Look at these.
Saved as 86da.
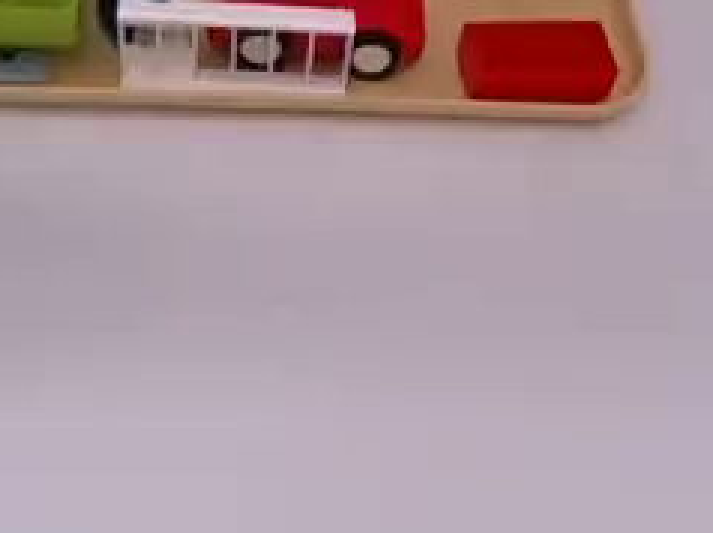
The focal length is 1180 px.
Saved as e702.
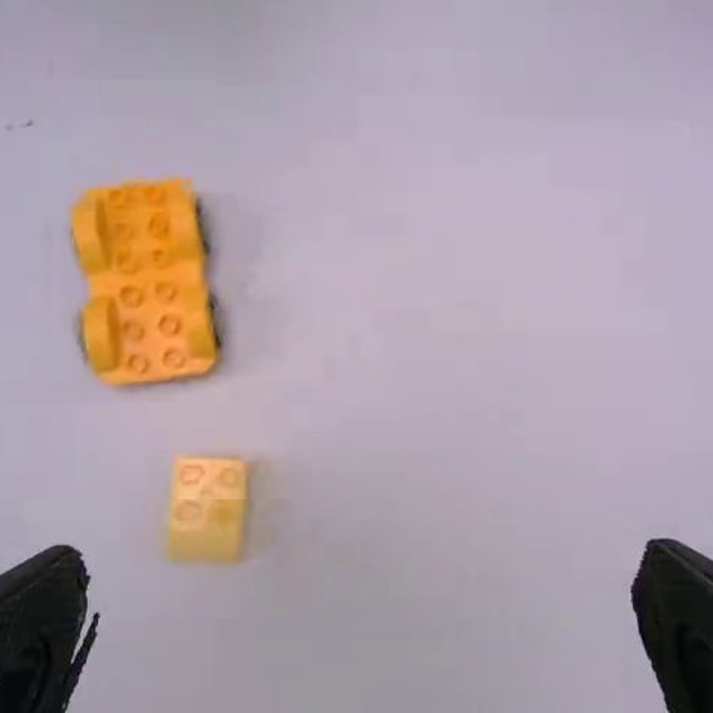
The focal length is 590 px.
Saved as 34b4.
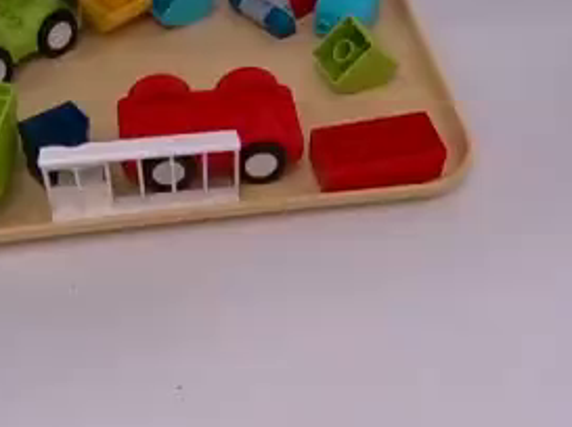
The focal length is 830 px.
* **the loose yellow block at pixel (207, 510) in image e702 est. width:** 3.3 cm.
